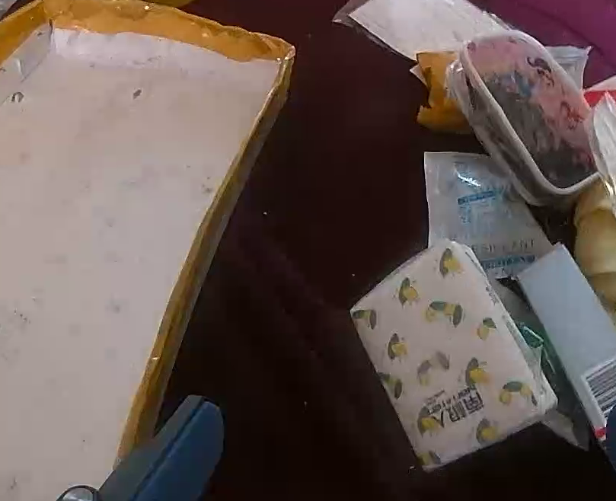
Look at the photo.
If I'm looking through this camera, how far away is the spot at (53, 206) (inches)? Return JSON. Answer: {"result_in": 8.1}
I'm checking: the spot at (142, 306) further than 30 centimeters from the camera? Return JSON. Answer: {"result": false}
